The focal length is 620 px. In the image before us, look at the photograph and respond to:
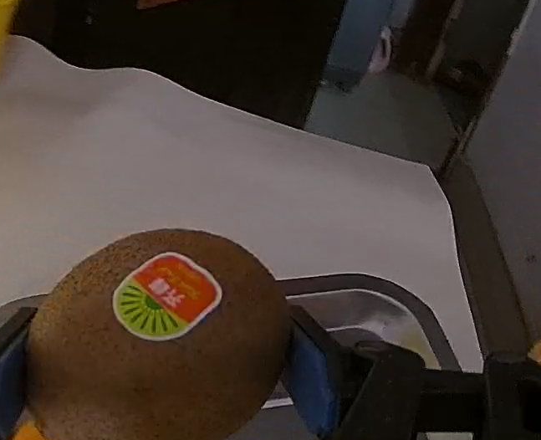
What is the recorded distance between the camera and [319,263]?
0.329 meters

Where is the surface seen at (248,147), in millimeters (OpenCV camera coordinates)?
(-13, -45, 388)

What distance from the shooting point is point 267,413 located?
0.790 ft

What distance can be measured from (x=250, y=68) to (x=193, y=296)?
1.002 metres

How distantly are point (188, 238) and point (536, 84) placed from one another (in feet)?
4.526

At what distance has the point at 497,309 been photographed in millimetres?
1299

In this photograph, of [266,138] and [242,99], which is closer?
[266,138]

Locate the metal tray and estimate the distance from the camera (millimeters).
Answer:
(354,302), 281 millimeters

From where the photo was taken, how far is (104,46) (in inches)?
27.34

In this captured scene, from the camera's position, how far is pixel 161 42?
796mm

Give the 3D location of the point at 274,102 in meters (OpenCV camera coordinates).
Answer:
(0.011, -0.241, 1.269)

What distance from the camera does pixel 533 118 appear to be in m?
1.311

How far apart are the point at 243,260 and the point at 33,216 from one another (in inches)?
7.49

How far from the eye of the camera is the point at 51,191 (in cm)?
30.3

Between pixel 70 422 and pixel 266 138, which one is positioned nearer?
pixel 70 422

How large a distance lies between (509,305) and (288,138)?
3.306ft

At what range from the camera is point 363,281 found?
284 mm

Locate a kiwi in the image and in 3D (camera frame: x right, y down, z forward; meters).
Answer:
(158, 348), at (-0.020, 0.024, 0.113)

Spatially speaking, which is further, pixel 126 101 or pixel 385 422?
pixel 126 101
